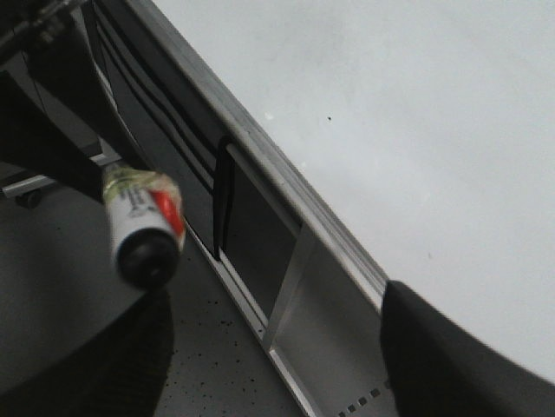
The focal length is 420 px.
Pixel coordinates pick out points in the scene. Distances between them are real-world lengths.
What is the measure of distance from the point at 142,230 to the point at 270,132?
21.3cm

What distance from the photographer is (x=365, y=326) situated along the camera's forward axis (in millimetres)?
378

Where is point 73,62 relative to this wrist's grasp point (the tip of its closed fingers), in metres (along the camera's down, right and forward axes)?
(-0.081, -0.075, 0.036)

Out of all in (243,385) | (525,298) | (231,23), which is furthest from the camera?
(243,385)

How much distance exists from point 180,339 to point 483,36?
1.002 meters

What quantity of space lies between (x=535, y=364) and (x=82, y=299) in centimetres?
109.5

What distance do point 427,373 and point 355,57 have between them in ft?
0.799

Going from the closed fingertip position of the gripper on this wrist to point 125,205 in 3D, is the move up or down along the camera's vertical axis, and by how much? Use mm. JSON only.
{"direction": "up", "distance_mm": 30}

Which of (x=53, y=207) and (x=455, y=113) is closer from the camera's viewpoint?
(x=455, y=113)

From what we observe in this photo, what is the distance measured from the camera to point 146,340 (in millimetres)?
91

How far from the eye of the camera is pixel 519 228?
0.232 m

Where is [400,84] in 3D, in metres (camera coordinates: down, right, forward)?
(-0.073, 0.076, 0.274)

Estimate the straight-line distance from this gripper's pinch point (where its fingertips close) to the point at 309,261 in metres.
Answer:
0.298

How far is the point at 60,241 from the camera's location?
1.173 meters

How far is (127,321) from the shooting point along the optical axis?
0.296 feet

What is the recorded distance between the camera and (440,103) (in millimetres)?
261

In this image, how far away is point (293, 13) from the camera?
319 millimetres

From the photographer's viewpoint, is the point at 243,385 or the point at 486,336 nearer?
the point at 486,336

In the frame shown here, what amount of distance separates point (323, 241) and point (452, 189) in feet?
0.277

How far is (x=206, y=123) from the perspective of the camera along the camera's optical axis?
1.592 ft

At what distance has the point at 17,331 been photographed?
102.3 cm

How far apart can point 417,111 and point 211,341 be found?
3.099 ft

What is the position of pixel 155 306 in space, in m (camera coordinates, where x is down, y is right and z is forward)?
(0.024, -0.029, 0.098)

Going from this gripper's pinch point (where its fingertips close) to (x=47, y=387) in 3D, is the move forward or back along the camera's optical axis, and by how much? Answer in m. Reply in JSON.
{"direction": "back", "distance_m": 0.049}

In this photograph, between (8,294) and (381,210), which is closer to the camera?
(381,210)

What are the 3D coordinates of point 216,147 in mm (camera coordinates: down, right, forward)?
(-60, -75, 488)

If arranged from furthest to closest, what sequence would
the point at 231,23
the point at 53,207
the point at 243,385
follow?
the point at 53,207, the point at 243,385, the point at 231,23
